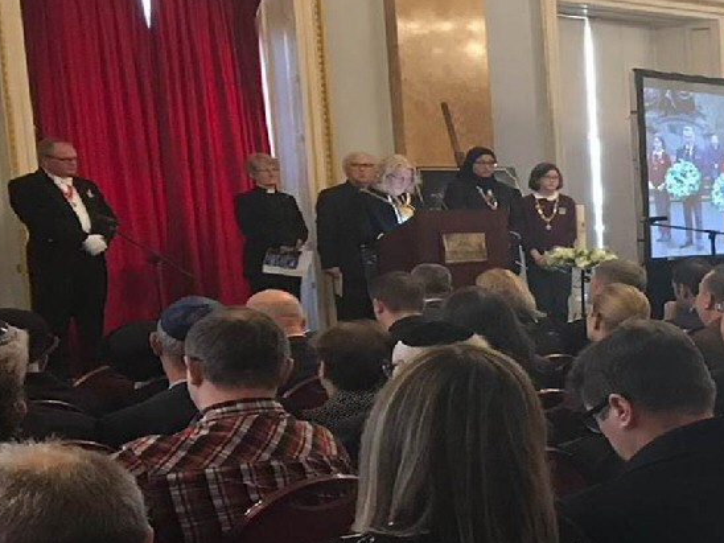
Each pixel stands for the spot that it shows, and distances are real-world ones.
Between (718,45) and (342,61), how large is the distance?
12.5 ft

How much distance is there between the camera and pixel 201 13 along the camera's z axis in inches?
267

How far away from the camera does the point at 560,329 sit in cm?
474

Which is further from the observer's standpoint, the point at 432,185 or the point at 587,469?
the point at 432,185

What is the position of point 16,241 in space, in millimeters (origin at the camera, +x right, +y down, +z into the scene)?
(-1801, -158, 5831)

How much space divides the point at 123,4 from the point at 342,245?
1.89 m

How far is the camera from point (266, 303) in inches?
147

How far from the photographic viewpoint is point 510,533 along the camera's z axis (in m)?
1.31

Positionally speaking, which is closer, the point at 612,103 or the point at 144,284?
the point at 144,284

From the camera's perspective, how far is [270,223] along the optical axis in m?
6.37

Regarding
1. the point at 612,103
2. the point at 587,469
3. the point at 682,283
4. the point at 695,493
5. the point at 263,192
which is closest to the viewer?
the point at 695,493

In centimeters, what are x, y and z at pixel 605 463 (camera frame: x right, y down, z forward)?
(47, 37, 216)

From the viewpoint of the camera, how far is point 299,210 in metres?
6.62

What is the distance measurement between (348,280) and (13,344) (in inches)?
171

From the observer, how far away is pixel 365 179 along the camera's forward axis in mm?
6567

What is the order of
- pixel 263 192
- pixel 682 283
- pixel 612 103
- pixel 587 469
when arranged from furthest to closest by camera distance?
pixel 612 103, pixel 263 192, pixel 682 283, pixel 587 469

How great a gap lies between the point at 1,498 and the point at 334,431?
1.53 meters

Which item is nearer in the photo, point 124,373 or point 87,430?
point 87,430

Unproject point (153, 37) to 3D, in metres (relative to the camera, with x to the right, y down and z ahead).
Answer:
(-1.24, -1.39, 6.65)

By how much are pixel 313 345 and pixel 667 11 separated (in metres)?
6.88

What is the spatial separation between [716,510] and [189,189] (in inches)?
213

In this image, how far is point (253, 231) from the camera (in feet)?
20.9

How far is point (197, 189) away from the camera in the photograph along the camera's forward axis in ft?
22.3
